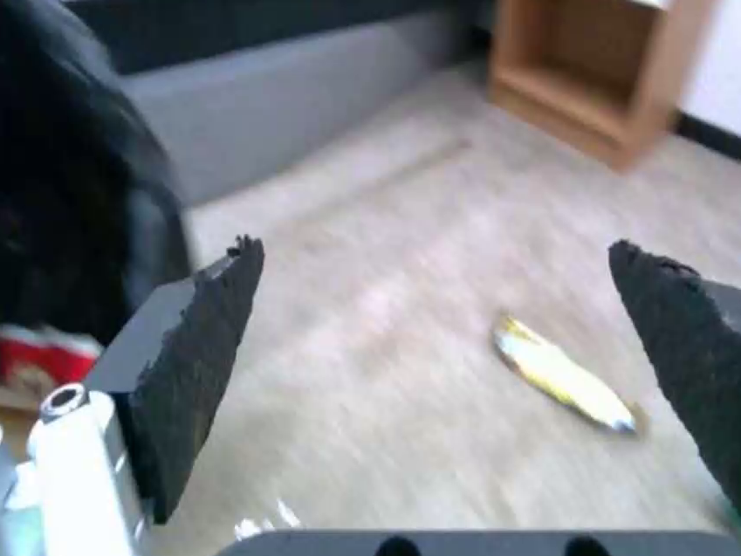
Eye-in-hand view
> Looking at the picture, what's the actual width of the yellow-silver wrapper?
0.054 m or so.
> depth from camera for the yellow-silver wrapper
Depth: 0.576 m.
